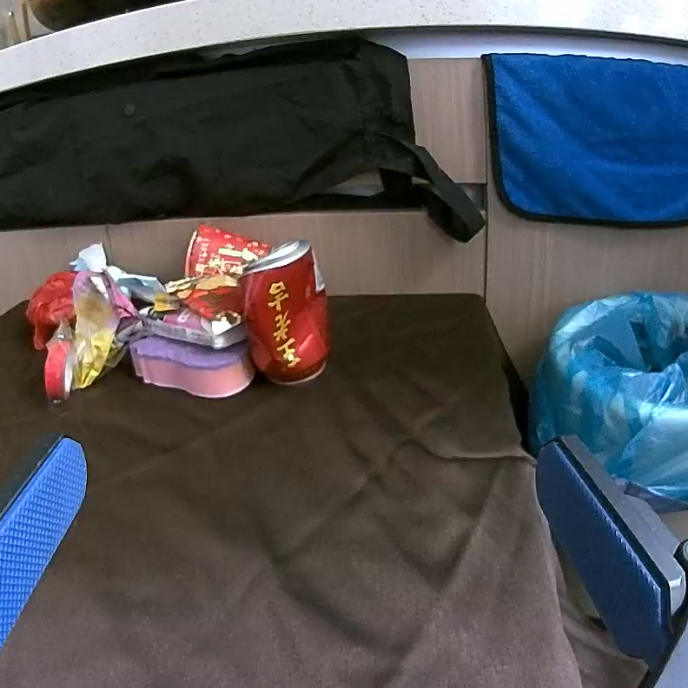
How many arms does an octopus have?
Eight arms
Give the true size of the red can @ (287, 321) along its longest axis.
10.8 cm.
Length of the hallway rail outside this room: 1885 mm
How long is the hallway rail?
1885 mm
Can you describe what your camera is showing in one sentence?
A pile of rubbish with a dented red can, a red paper cup, wrappers and a purple and pink sponge sits on a dark brown cloth, with a bin lined with a blue bag off to the right.
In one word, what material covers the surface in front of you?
Cloth
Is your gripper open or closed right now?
It is open.
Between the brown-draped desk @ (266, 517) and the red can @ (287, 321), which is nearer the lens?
The brown-draped desk.
